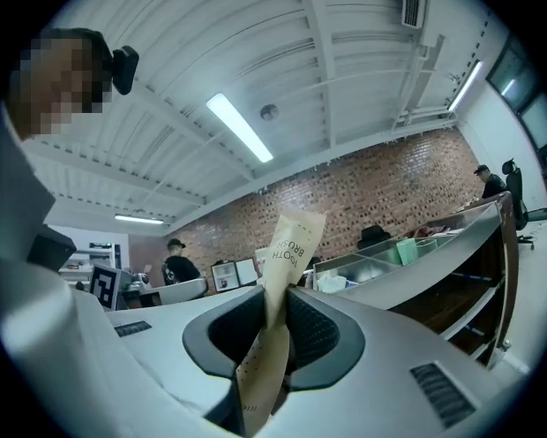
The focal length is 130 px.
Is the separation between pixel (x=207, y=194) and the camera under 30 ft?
yes
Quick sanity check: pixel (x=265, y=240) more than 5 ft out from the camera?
yes
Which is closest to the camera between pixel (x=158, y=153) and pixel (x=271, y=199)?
pixel (x=158, y=153)
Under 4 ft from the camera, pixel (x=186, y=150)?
no
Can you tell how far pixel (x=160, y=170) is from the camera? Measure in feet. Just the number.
8.2
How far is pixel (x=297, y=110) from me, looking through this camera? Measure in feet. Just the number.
7.2
